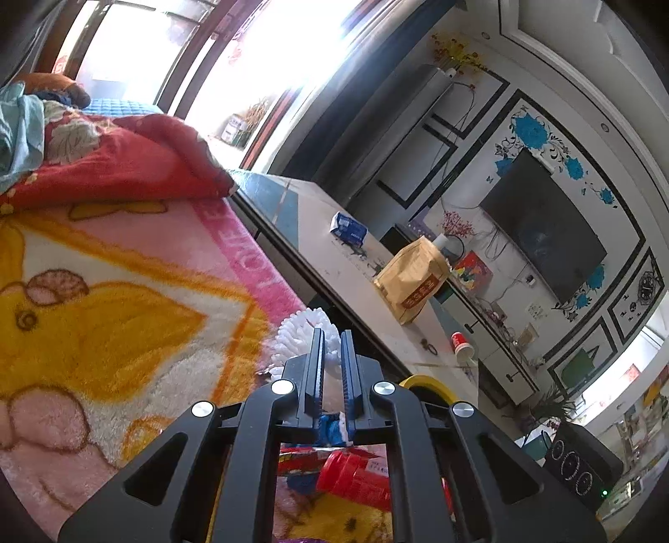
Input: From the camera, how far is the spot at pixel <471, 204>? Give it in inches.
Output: 79.0 in
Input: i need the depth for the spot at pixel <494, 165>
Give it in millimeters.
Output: 1834 mm
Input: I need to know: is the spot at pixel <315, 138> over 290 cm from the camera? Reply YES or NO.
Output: NO
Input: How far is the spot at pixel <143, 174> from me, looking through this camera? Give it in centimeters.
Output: 28.1 cm
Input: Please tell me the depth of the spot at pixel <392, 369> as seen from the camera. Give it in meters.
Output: 0.669 m
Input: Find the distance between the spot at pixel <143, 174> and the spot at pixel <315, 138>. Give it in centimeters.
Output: 166.6 cm
